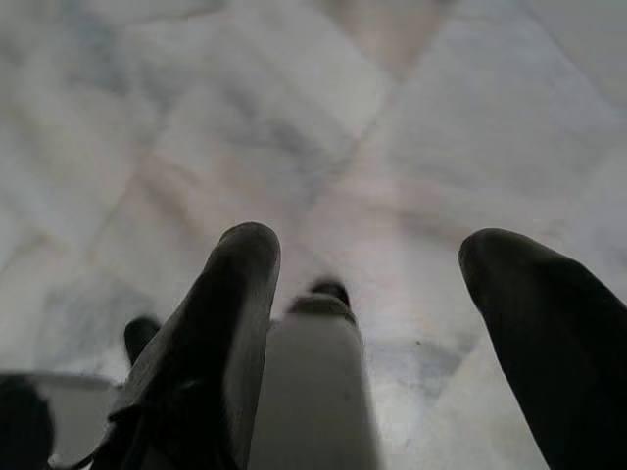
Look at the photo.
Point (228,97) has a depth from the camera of 0.63 m.
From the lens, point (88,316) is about 0.64 m away.
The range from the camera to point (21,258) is 0.65 m.
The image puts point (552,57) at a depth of 0.60 m.
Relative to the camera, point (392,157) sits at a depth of 0.61 m.
